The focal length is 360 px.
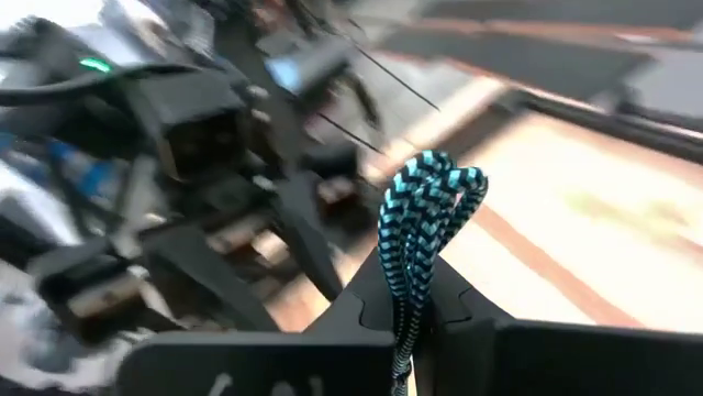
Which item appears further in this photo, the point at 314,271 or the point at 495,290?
the point at 495,290

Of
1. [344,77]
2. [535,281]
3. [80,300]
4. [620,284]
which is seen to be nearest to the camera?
[80,300]

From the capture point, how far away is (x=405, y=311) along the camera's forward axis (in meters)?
0.075

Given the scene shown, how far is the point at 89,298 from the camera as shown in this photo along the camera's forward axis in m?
0.170

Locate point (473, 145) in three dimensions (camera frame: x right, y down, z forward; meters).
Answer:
(0.227, -0.100, 0.653)

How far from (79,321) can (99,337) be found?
0.014 m

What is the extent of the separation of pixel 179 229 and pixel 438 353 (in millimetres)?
164

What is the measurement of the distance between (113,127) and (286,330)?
441 millimetres

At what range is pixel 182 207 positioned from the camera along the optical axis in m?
0.202

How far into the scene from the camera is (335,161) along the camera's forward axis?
24.7 cm

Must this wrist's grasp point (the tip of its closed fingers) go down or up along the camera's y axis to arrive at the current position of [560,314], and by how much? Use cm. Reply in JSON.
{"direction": "down", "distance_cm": 10.5}

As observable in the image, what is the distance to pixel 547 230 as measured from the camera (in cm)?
46.0

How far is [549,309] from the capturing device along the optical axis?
0.390 meters

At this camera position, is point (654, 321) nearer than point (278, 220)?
No

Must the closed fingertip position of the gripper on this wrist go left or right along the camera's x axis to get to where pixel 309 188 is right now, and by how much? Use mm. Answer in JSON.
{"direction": "left", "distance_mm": 37}

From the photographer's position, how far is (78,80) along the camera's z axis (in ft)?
0.623

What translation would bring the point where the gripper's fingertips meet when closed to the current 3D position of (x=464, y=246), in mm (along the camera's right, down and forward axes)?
(152, 49, 401)

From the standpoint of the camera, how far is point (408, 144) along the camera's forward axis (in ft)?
2.492

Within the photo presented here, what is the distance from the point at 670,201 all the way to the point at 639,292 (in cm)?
12.7

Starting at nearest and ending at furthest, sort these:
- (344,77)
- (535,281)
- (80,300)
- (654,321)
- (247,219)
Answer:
(80,300)
(247,219)
(654,321)
(535,281)
(344,77)

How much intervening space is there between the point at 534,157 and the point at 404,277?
570mm

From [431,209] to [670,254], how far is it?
441 millimetres

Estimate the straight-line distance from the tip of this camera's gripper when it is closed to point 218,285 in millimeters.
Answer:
102

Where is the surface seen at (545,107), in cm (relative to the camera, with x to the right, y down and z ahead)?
(34.1, -16.3, 61.7)

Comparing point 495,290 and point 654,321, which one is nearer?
point 654,321

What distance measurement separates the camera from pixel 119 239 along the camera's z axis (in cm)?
17.8

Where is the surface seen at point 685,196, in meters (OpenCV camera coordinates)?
(0.383, -0.004, 0.400)
